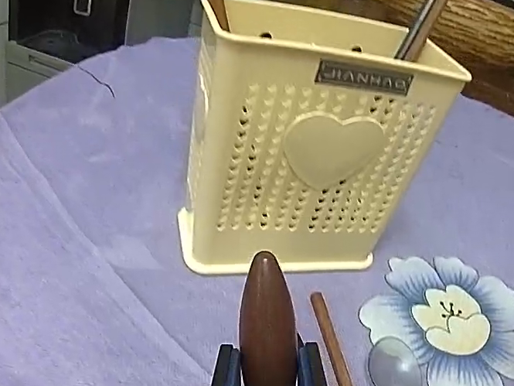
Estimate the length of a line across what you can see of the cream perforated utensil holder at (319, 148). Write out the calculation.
Physical size ≈ 16.7 cm
Edge pixels: (310, 270), (339, 15)
Apparent size = √((339 - 310)² + (270 - 15)²) = 257 px
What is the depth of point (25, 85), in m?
0.914
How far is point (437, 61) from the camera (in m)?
0.261
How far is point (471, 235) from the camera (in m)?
0.394
